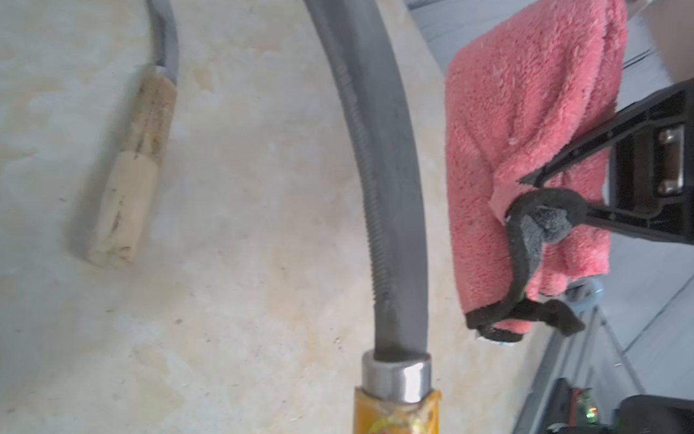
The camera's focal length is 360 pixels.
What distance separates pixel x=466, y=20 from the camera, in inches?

about 22.0 in

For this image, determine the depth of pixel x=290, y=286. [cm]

about 27.8 cm

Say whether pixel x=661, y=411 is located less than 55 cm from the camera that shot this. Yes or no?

yes

